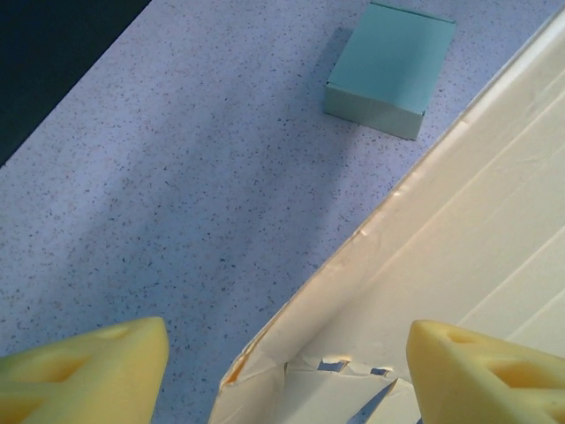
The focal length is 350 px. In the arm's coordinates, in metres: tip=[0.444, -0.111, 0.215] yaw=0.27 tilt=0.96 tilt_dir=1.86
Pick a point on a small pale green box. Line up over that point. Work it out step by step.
Small pale green box: at (390, 69)
Going straight down, the gripper lands at: (295, 373)
Gap right in the image ≈ 0.101 m
Gap up in the image ≈ 0.287 m
Image right, in the arm's axes = (cos(yaw), sin(yaw)) = (cos(0.27), sin(0.27)) = (0.964, 0.267)
Image up, in the arm's axes = (-sin(yaw), cos(yaw)) = (-0.267, 0.964)
Move = gap right × image right + gap up × image up = 0.101 × (0.964, 0.267) + 0.287 × (-0.267, 0.964) = (0.021, 0.304) m
Target = tip + move = (0.444, -0.111) + (0.021, 0.304) = (0.465, 0.193) m
Length of the move = √(0.021² + 0.304²) = 0.305 m
Already lined up (within 0.02 m)? 0.305 ≥ 0.02, so no
